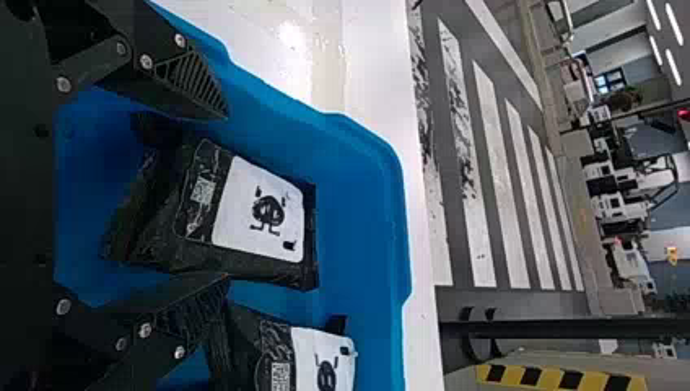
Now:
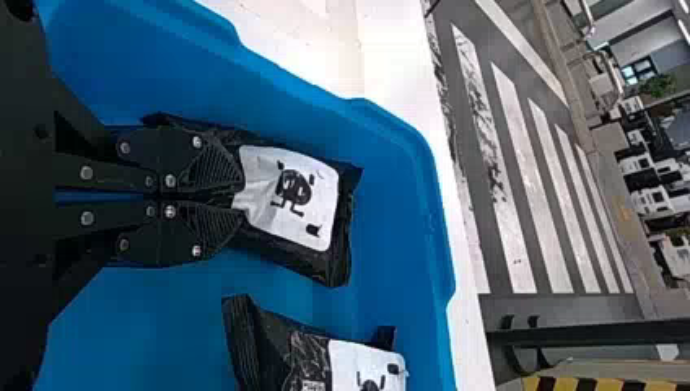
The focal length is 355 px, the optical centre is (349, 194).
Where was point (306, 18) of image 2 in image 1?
[292, 21]
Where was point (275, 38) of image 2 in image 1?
[261, 41]
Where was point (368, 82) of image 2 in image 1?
[348, 87]
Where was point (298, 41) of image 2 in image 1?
[283, 44]
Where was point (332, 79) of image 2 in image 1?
[313, 83]
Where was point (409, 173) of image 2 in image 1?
[377, 182]
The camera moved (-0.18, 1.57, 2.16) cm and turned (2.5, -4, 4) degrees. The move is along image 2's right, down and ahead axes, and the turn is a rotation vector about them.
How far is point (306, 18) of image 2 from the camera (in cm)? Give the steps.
Same point in image 1: (292, 21)
Lens distortion: small
With the camera's turn undone = (292, 21) rotated by (-2.5, 4, -4) degrees = (307, 45)
Disparity in y = 45 - 18 = 27 px
Pixels from centre = 45 - 194 = -149 px
Depth = (focal length · move down - pixels from centre · move ahead) / disparity = (355 · 1.57 - (-149) · 2.16) / 27 = (557.35 - (-321.84)) / 27 = 879.19 / 27 = 32.6 cm
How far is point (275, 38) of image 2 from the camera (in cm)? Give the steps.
Same point in image 1: (261, 41)
Lens distortion: small
With the camera's turn undone = (261, 41) rotated by (-2.5, 4, -4) degrees = (279, 67)
Disparity in y = 67 - 38 = 29 px
Pixels from centre = 67 - 194 = -127 px
Depth = (focal length · move down - pixels from centre · move ahead) / disparity = (355 · 1.57 - (-127) · 2.16) / 29 = (557.35 - (-274.32)) / 29 = 831.67 / 29 = 28.7 cm
